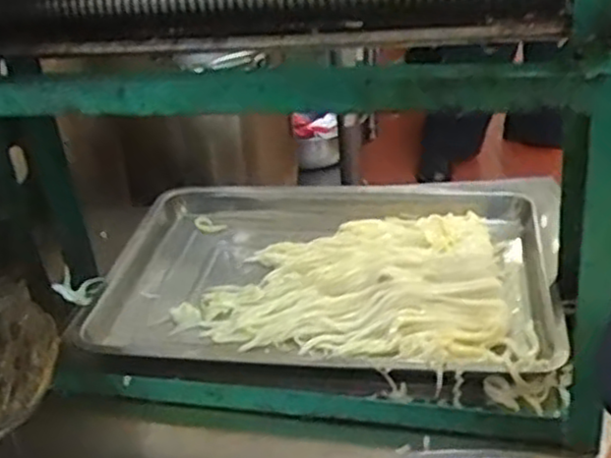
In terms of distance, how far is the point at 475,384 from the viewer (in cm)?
71.8

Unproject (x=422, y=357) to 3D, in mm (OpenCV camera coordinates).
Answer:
(110, 121, 728)

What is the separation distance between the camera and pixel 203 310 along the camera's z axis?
849 millimetres

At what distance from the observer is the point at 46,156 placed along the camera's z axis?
0.912 metres

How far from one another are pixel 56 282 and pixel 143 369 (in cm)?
21.7

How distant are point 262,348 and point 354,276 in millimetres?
134

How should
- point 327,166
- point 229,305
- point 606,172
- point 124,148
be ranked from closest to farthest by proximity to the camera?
point 606,172
point 229,305
point 124,148
point 327,166

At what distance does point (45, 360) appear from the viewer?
68.9cm

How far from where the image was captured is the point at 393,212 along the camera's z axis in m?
0.968

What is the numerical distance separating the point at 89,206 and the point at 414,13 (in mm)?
627

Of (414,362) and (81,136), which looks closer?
(414,362)

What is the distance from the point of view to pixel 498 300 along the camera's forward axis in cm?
78.8

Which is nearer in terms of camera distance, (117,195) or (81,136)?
(81,136)

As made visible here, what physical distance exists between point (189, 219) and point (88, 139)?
168 millimetres

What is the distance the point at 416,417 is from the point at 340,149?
1.194m

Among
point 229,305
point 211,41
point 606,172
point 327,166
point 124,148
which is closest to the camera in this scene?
point 606,172

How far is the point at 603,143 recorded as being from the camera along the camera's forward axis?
50.7 centimetres

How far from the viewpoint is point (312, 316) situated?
812 mm

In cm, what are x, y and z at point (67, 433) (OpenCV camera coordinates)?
(-23.0, 19.8, 73.8)

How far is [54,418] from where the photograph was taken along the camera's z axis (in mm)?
739

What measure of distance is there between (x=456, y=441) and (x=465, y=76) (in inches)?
12.45

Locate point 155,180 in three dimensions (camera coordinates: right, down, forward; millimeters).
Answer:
(-212, -69, 1080)

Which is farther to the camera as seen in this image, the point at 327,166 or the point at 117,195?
the point at 327,166
